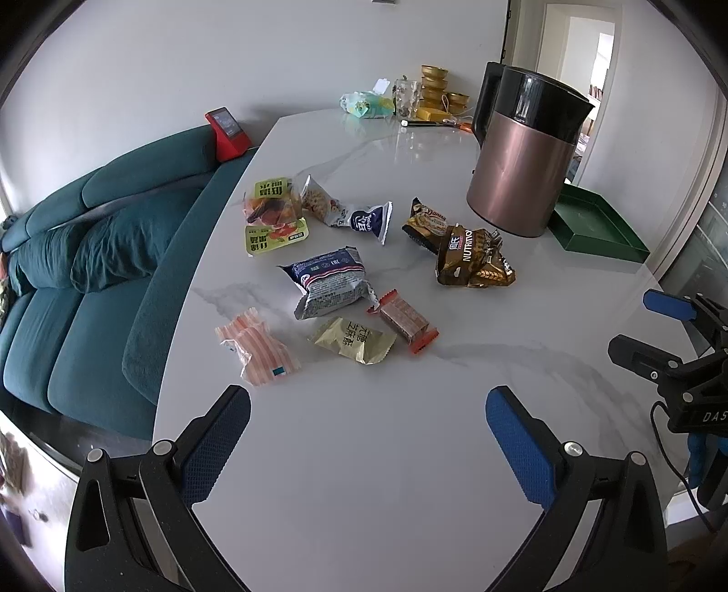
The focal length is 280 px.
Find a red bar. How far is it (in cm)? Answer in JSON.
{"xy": [402, 322], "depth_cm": 23.7}
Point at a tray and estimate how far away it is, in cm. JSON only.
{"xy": [593, 222], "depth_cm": 43.4}
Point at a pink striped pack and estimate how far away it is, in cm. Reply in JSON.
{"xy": [256, 349], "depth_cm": 20.7}
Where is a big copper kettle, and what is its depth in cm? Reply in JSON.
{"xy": [522, 159], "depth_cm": 28.2}
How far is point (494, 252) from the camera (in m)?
0.27
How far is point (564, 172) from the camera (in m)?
0.29
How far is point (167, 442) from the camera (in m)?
0.06
